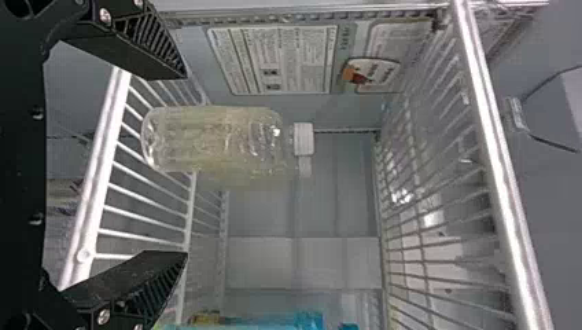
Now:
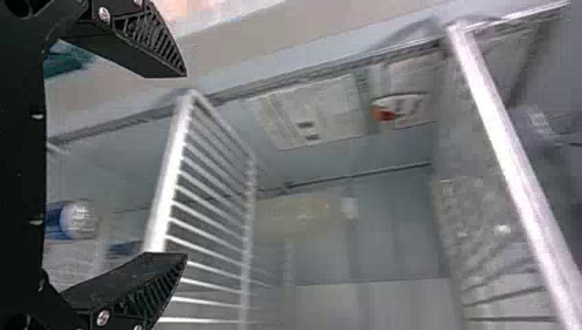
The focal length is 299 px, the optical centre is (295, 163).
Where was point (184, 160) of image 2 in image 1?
[132, 91]
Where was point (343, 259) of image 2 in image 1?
[283, 213]
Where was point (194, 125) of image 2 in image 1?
hidden
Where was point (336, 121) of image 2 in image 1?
[305, 74]
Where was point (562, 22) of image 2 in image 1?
[534, 21]
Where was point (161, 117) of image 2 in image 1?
hidden
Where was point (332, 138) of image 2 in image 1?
[295, 91]
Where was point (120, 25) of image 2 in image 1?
on the gripper
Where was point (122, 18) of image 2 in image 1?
on the gripper
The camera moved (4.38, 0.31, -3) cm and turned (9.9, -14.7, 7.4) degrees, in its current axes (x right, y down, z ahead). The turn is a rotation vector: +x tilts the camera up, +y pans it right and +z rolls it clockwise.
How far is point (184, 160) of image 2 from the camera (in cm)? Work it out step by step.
Same point in image 1: (132, 91)
Lens distortion: small
Without the rotation = (132, 91) rotated by (-9.9, 14.7, -7.4) degrees = (219, 163)
Parallax in x = 219 − 184 = 35 px
Pixels from centre = 219 − 295 = -76 px
Depth = (focal length × move right − pixels from centre × move ahead) ÷ parallax = (299 × 4.38 − (-76) × (-3)) ÷ 35 = (1309.62 − 228) ÷ 35 = 1081.62 ÷ 35 = 30.9 cm
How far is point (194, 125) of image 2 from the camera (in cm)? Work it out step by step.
Same point in image 1: hidden, so can't triangulate
Depth ≈ 34.5 cm
